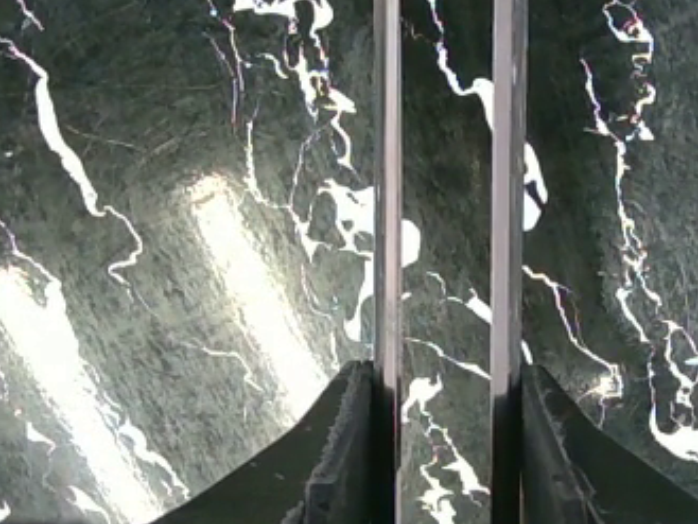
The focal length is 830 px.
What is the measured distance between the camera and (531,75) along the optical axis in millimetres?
258

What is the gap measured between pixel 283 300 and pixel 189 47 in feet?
0.298

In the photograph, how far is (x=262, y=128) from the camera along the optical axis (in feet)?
0.922

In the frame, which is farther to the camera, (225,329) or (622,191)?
(225,329)

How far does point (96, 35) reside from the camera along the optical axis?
0.920 feet

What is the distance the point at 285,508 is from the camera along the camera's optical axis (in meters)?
0.085

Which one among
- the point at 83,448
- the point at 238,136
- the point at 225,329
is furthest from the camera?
the point at 83,448

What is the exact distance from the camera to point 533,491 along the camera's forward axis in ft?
0.344

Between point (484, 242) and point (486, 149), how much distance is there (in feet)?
0.106

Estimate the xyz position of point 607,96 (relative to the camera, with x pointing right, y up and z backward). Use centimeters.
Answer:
(8.2, 5.2, -25.6)

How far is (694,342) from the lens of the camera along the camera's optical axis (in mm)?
278

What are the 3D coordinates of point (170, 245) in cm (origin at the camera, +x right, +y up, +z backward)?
(-6.2, 0.6, -30.2)

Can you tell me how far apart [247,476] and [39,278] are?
243mm

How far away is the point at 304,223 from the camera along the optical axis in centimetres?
29.0

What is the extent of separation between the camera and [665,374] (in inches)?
11.19

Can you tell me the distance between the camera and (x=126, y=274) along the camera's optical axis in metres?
0.310

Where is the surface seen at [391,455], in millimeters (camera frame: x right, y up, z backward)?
(7, -31, -134)

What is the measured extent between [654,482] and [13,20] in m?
0.263

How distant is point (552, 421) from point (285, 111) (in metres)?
0.189

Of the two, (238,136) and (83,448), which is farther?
(83,448)

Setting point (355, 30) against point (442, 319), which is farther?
point (442, 319)

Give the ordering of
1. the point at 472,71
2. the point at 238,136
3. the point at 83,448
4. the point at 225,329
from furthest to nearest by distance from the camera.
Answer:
the point at 83,448
the point at 225,329
the point at 238,136
the point at 472,71

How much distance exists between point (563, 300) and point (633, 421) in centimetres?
5.5
